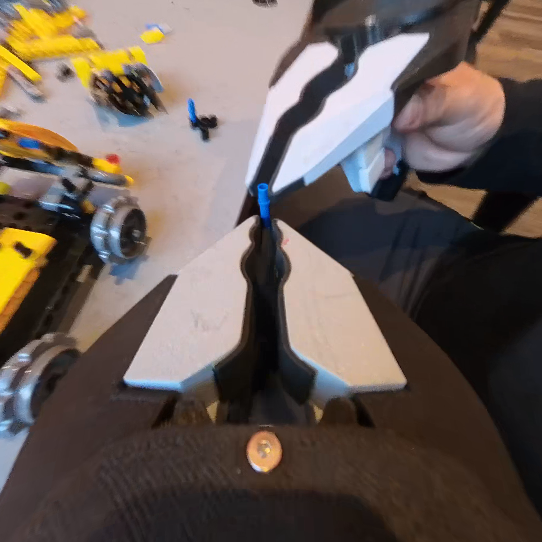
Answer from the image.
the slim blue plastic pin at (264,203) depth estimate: 121 millimeters
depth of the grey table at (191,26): 317 millimeters
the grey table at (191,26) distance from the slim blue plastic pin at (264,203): 339 millimeters
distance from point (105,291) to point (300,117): 145 millimeters
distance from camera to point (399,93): 115 millimeters
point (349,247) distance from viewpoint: 304 millimeters
